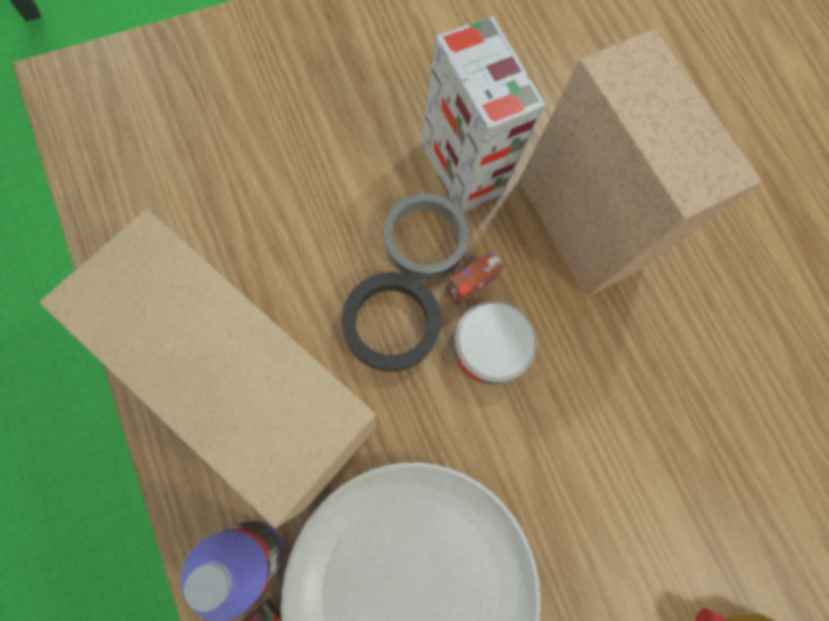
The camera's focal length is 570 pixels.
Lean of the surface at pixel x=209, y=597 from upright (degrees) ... 90°
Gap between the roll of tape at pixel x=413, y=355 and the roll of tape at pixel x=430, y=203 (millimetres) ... 7 mm
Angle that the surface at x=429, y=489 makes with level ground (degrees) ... 21°
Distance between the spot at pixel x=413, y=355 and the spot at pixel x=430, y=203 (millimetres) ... 176 mm
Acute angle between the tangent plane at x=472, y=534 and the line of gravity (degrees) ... 89°
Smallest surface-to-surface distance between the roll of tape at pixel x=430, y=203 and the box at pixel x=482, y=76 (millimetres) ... 5 mm
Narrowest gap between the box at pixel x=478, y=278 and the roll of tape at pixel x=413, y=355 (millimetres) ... 20 mm
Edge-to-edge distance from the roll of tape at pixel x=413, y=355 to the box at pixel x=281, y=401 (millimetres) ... 41 mm
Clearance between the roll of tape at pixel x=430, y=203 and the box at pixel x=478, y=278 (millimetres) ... 14 mm
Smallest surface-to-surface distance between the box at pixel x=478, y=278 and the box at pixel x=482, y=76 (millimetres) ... 65 mm
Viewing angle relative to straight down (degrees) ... 16°
